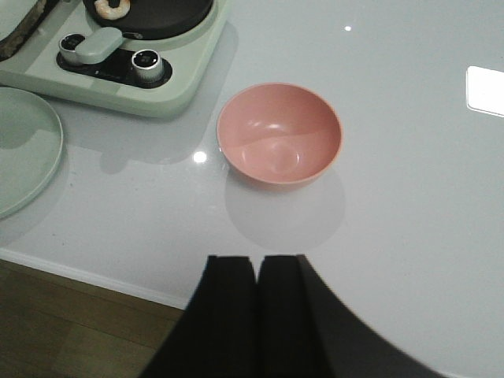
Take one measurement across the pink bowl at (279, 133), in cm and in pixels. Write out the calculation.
Actual size ≈ 13.2 cm
Edge pixels: (217, 133), (341, 133)
Size in pixels = 341 - 217 = 124 px
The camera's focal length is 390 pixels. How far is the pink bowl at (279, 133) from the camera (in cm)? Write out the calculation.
Distance from the camera = focal length * actual size / size in pixels = 390 * 13.2 / 124 = 41.5 cm
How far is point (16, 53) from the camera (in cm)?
44.4
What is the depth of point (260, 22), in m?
0.580
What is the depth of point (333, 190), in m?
0.440
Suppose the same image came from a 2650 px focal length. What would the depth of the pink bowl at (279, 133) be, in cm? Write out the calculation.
Distance from the camera = focal length * actual size / size in pixels = 2650 * 13.2 / 124 = 282.1 cm
